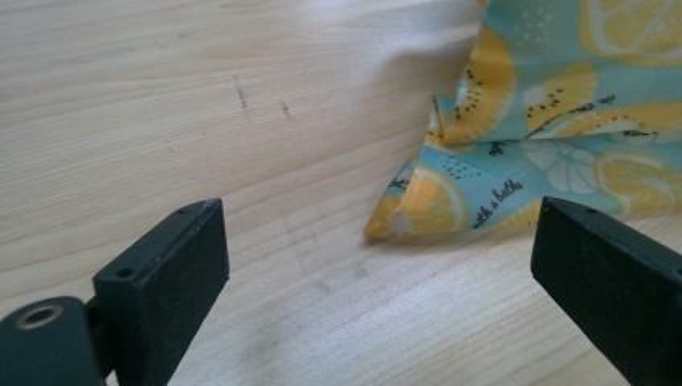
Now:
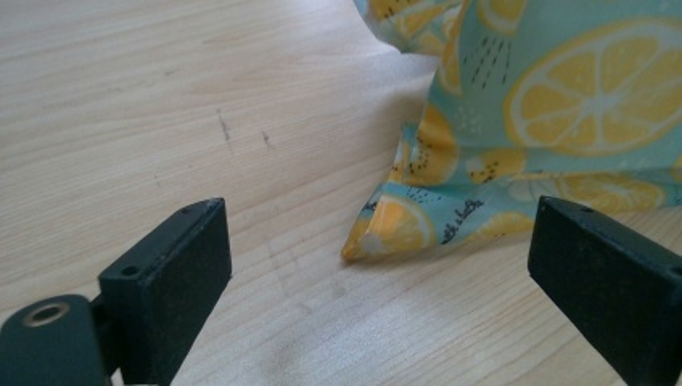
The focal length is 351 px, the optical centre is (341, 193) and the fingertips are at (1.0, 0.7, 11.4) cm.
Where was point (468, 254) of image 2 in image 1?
[499, 242]
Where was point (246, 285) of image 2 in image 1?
[262, 260]
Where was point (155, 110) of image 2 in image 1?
[168, 72]
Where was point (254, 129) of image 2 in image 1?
[273, 98]
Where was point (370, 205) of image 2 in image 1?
[398, 182]
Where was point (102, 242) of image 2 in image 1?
[108, 205]
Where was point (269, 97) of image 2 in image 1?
[289, 66]
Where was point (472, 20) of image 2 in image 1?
out of view
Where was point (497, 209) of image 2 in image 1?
[535, 195]
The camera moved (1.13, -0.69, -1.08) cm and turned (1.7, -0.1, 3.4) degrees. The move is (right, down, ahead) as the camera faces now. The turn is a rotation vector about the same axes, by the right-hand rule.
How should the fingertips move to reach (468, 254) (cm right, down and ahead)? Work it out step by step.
Match in image 1: (499, 242)
Lens distortion: small
Corrected for the turn = (499, 242) rotated by (-1.7, 0.1, -3.4) degrees = (503, 243)
Parallax in x = 503 - 468 = 35 px
Pixels from centre = 503 - 341 = 162 px
Depth = (focal length * move right - pixels from centre * move ahead) / parallax = (351 * 1.13 - 162 * (-1.08)) / 35 = (396.63 - (-174.96)) / 35 = 571.59 / 35 = 16.3 cm
Right of the camera = (x - centre x) * depth / focal length = (468 - 341) * 16.3 / 351 = 5.9 cm
Down from the camera = (y - centre y) * depth / focal length = (254 - 193) * 16.3 / 351 = 2.8 cm
From the fingertips = (right, down, depth) - fingertips = (5.9, 2.8, 16.3) - (1.0, 0.7, 11.4) = (4.9, 2.1, 4.9) cm
Would the fingertips close on that exact spot? no
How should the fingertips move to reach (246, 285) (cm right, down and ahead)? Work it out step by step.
Match in image 1: (262, 260)
Lens distortion: small
Corrected for the turn = (262, 260) rotated by (-1.7, 0.1, -3.4) degrees = (267, 275)
Parallax in x = 267 - 246 = 21 px
Pixels from centre = 267 - 341 = -74 px
Depth = (focal length * move right - pixels from centre * move ahead) / parallax = (351 * 1.13 - (-74) * (-1.08)) / 21 = (396.63 - 79.92) / 21 = 316.71 / 21 = 15.1 cm
Right of the camera = (x - centre x) * depth / focal length = (246 - 341) * 15.1 / 351 = -4.1 cm
Down from the camera = (y - centre y) * depth / focal length = (285 - 193) * 15.1 / 351 = 4.0 cm
From the fingertips = (right, down, depth) - fingertips = (-4.1, 4.0, 15.1) - (1.0, 0.7, 11.4) = (-5.1, 3.3, 3.7) cm
Would the fingertips close on that exact spot? no
